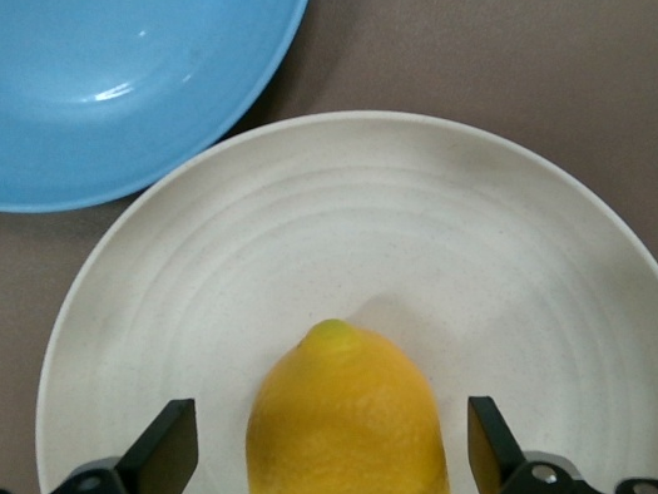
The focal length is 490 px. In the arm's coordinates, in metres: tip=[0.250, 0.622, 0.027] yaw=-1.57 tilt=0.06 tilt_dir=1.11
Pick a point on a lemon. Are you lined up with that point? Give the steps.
Lemon: pixel (345, 451)
Spot straight below the gripper: (332, 408)
Error right in the image ~ 0.007 m
Error up in the image ~ 0.002 m
Image right, in the arm's axes = (cos(yaw), sin(yaw)) = (cos(-1.57), sin(-1.57)) = (0.001, -1.000)
Image up, in the arm's axes = (-sin(yaw), cos(yaw)) = (1.000, 0.001)
Move = error right * image right + error up * image up = 0.007 * (0.001, -1.000) + 0.002 * (1.000, 0.001) = (0.002, -0.007) m
Target = tip + move = (0.250, 0.622) + (0.002, -0.007) = (0.252, 0.615) m
Distance to move = sqrt(0.002**2 + (-0.007)**2) = 0.007 m
Lined up (within 0.02 m)? 0.007 < 0.02, so yes
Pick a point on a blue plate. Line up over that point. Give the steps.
Blue plate: pixel (117, 47)
Spot straight below the gripper: (332, 408)
Error right in the image ~ -0.077 m
Error up in the image ~ 0.125 m
Image right, in the arm's axes = (cos(yaw), sin(yaw)) = (cos(-1.57), sin(-1.57)) = (0.001, -1.000)
Image up, in the arm's axes = (-sin(yaw), cos(yaw)) = (1.000, 0.001)
Move = error right * image right + error up * image up = -0.077 * (0.001, -1.000) + 0.125 * (1.000, 0.001) = (0.125, 0.077) m
Target = tip + move = (0.250, 0.622) + (0.125, 0.077) = (0.375, 0.699) m
Distance to move = sqrt(0.125**2 + 0.077**2) = 0.147 m
Already lined up (within 0.02 m)? 0.147 >= 0.02, so no
